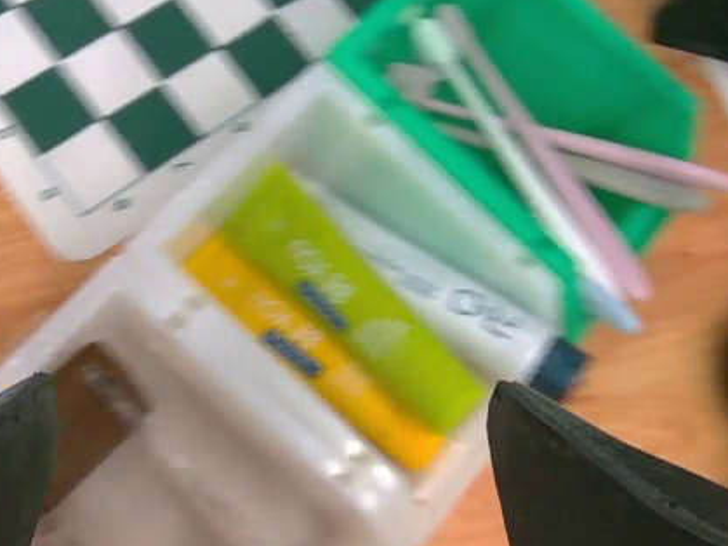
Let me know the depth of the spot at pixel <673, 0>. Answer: Approximately 27.5 cm.
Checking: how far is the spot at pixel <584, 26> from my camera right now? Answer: Approximately 37.5 cm.
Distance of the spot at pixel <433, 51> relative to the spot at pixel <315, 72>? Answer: Approximately 10.2 cm.
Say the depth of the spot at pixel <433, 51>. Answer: Approximately 40.4 cm.
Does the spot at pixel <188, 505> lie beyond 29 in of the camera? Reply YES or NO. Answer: NO.
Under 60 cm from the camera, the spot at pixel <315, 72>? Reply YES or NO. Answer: YES.
